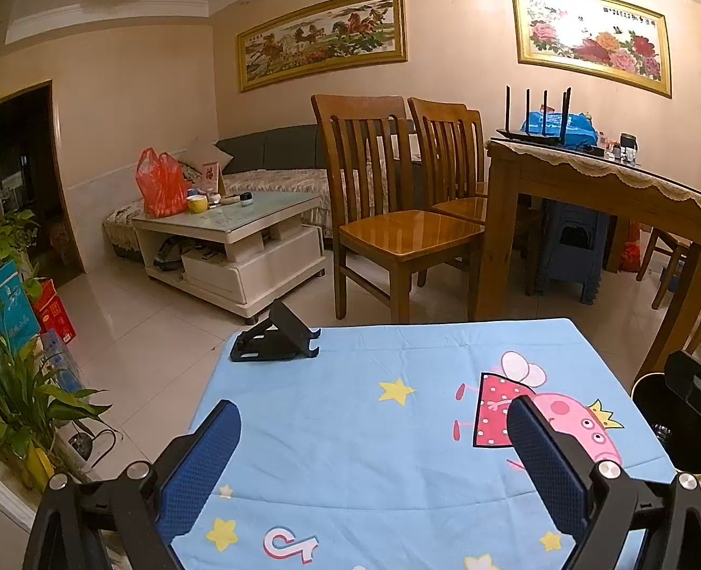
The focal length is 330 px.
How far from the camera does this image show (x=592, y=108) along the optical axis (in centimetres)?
153.6

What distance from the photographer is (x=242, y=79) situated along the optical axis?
9.393ft

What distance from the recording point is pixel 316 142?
8.353 feet

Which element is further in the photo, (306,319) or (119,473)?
(306,319)

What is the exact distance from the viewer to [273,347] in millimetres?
507

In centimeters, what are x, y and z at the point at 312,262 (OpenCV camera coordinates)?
(-20.2, -12.1, 171.6)

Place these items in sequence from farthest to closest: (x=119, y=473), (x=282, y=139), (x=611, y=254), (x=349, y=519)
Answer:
(x=282, y=139) > (x=611, y=254) > (x=119, y=473) > (x=349, y=519)

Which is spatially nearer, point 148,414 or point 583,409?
point 583,409

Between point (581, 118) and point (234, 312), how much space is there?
1.851 meters

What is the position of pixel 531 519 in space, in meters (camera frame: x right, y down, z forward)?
(0.175, 0.228, 0.222)

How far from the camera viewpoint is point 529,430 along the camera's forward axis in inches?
3.37

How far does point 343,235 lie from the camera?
3.763 ft

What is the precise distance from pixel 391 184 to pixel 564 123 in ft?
2.390

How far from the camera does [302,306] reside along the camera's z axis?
1.506 m

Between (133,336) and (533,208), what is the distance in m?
2.135

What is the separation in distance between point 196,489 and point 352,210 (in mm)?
1209

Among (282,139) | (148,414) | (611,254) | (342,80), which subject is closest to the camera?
(148,414)

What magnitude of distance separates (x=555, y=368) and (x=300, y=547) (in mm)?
429

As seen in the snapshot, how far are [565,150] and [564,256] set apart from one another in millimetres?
792

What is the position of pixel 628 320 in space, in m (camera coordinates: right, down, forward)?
(1.407, 0.148, 1.213)

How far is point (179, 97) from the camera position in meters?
2.753

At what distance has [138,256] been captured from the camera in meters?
2.267

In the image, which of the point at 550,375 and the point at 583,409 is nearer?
the point at 583,409
